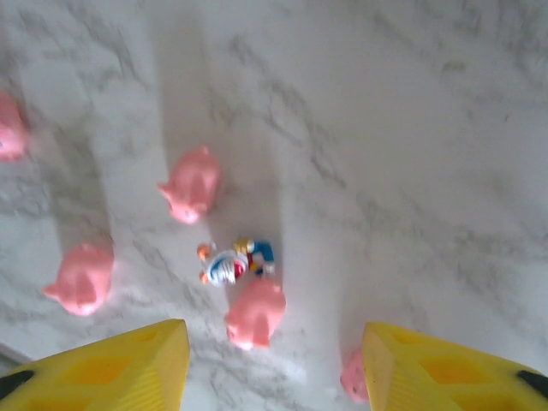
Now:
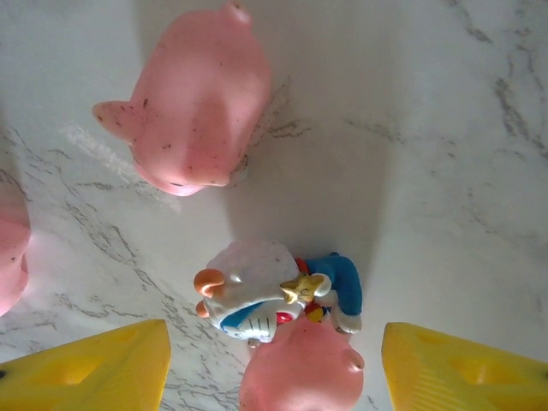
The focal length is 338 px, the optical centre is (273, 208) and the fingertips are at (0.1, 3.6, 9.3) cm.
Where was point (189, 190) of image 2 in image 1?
[192, 215]
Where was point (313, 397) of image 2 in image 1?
[259, 306]
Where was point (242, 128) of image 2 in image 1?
[210, 188]
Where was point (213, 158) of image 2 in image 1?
[200, 199]
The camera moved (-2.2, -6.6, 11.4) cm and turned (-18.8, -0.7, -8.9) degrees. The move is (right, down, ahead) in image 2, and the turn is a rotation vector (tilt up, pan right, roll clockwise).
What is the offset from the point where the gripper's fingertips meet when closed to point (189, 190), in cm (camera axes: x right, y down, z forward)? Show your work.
In image 1: (192, 215)
Lens distortion: small
Without the rotation = (192, 215) rotated by (18.8, 0.7, 8.9) degrees = (201, 88)
Shift in y = 88 - 190 = -102 px
Pixels from centre = 88 - 208 = -120 px
Depth = (focal length × move down - pixels from centre × move ahead) / shift = (338 × (-6.6) - (-120) × 11.4) / (-102) = (-2230.8 - (-1368)) / (-102) = -862.8 / (-102) = 8.5 cm
Right of the camera = (x - centre x) × depth / focal length = (189 - 273) × 8.5 / 338 = -2.1 cm
Down from the camera = (y - centre y) × depth / focal length = (190 - 208) × 8.5 / 338 = -0.5 cm
Offset = (right, down, depth) - fingertips = (-2.1, -0.5, 8.5) - (0.1, 3.6, 9.3) = (-2.2, -4.1, -0.8) cm
Between the fingers? no
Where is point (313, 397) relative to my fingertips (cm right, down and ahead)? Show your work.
In image 1: (259, 306)
Lens distortion: small
Without the rotation = (259, 306) rotated by (18.8, 0.7, 8.9) degrees = (258, 190)
Shift in y = 190 - 397 = -207 px
Pixels from centre = 190 - 208 = -18 px
Depth = (focal length × move down - pixels from centre × move ahead) / shift = (338 × (-6.6) - (-18) × 11.4) / (-207) = (-2230.8 - (-205.2)) / (-207) = -2025.6 / (-207) = 9.8 cm
Right of the camera = (x - centre x) × depth / focal length = (313 - 273) × 9.8 / 338 = 1.2 cm
Down from the camera = (y - centre y) × depth / focal length = (397 - 208) × 9.8 / 338 = 5.5 cm
Offset = (right, down, depth) - fingertips = (1.2, 5.5, 9.8) - (0.1, 3.6, 9.3) = (1.1, 1.9, 0.5) cm
Between the fingers? no
